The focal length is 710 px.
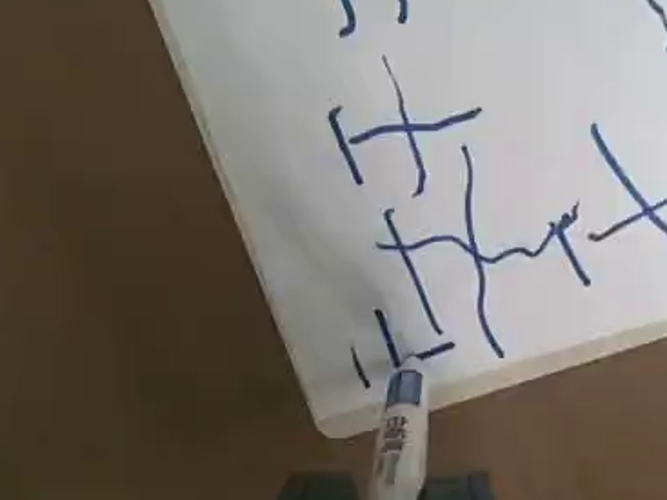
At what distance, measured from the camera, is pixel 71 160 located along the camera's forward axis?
0.27 metres

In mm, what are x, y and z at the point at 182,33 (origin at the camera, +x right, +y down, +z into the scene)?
(-51, -75, 260)

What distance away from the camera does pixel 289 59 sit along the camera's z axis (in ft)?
0.84

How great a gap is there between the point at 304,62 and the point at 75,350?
0.14m

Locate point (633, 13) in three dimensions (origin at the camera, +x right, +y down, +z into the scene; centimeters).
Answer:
(10.6, -8.4, 24.1)

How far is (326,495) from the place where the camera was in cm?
13.2

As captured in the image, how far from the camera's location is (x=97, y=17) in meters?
0.26

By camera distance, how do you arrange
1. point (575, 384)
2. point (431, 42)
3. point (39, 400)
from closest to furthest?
1. point (431, 42)
2. point (575, 384)
3. point (39, 400)

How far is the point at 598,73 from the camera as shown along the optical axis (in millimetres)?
246

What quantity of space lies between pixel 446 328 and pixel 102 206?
0.14m

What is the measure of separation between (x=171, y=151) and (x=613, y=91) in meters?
0.16

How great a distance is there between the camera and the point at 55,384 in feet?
0.96

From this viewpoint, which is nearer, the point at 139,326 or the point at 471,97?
the point at 471,97

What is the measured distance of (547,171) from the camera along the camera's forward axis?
255 millimetres

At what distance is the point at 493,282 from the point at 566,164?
2.05 inches

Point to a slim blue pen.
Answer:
[389,479]

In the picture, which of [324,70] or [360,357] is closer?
[324,70]

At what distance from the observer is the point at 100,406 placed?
0.960 ft
